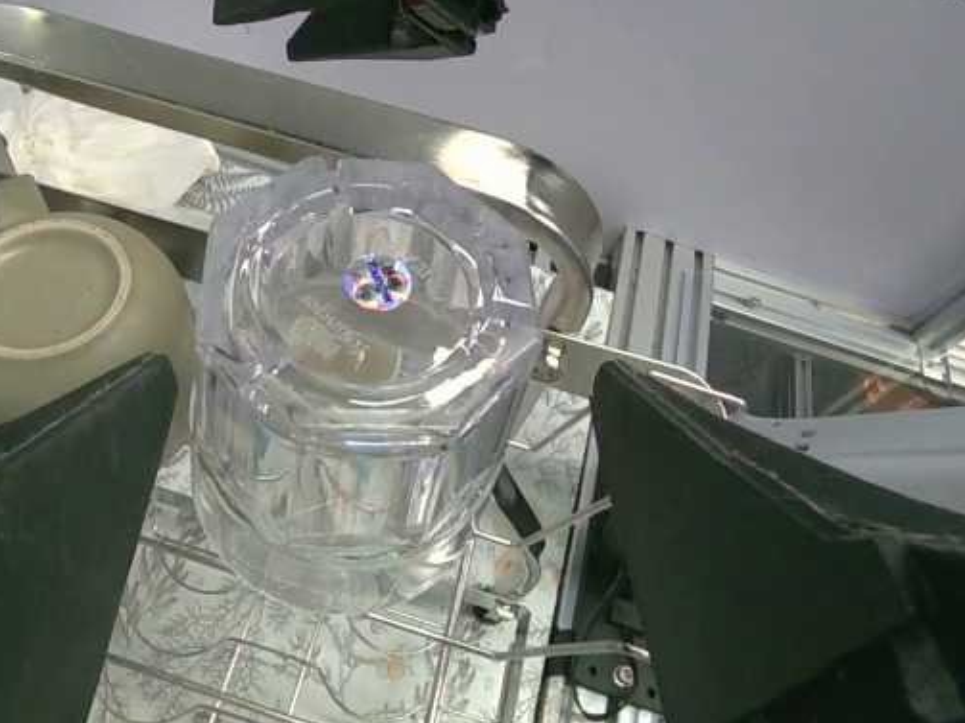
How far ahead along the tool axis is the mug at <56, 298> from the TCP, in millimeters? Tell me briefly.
Measured along the approach axis, the fingertips are short of the mug at <56, 298> by 25mm.

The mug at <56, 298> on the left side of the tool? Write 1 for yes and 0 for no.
1

